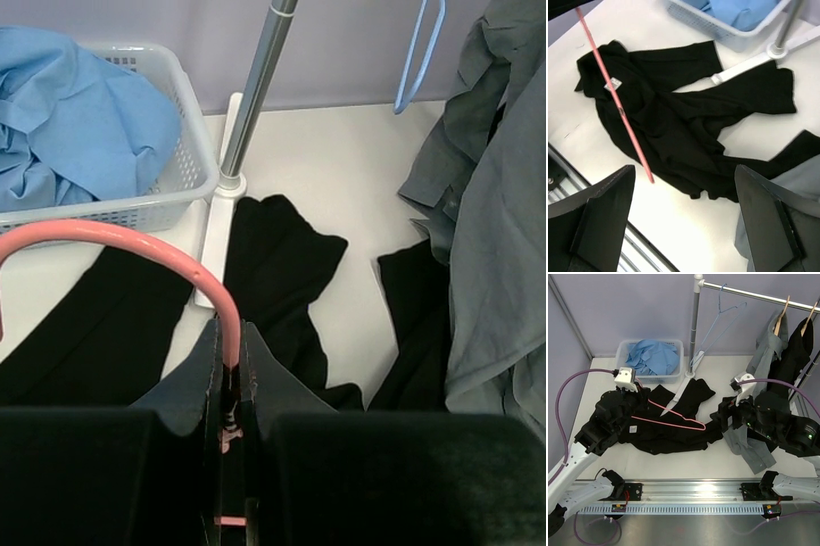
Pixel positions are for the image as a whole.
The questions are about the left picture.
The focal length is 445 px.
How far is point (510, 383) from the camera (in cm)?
45.7
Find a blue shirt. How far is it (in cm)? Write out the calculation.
Pixel: (34, 125)
Edge pixels: (32, 28), (51, 204)
Size in pixels = sqrt((51 - 32)**2 + (204 - 28)**2) = 177 px
Actual size ~ 18.4 cm
Depth = focal length * actual size / size in pixels = 445 * 18.4 / 177 = 46.3 cm
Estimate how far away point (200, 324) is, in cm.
49.9
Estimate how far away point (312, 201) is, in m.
0.628
